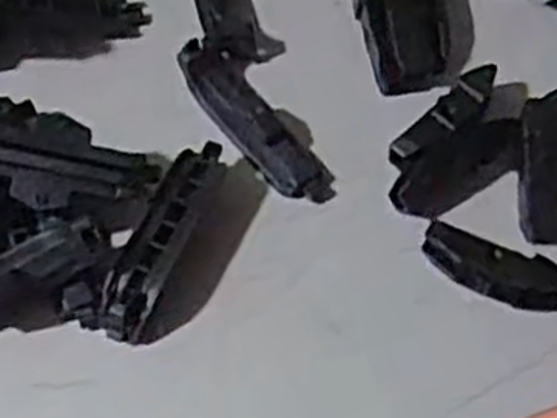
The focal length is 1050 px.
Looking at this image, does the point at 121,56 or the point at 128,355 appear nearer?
the point at 128,355

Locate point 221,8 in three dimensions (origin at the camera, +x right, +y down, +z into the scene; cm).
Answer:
(-2.2, -7.8, 40.9)

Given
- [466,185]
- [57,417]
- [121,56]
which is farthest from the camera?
[121,56]

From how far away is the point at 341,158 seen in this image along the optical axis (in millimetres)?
388

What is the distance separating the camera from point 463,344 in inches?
13.94

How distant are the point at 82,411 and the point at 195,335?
0.146ft

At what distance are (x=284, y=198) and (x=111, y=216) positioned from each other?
6.4 cm

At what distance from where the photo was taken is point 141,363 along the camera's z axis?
34.5 cm

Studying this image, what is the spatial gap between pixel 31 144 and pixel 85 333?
0.217 ft

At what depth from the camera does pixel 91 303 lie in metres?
0.35

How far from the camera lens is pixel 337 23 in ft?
1.38

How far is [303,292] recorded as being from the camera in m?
0.36

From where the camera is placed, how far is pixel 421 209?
1.214ft

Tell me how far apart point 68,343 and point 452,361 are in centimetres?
12.9

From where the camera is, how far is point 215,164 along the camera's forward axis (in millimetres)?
368

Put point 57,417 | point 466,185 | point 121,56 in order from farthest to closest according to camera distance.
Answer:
1. point 121,56
2. point 466,185
3. point 57,417

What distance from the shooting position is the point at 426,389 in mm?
342

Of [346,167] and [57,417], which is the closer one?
[57,417]

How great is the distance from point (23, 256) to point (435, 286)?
13.9 cm

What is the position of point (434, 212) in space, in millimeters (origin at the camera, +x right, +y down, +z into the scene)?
(55, 1, 370)

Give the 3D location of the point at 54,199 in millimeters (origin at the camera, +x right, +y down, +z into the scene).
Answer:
(-75, -3, 348)

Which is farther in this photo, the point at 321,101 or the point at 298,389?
the point at 321,101

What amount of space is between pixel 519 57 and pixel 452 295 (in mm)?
108
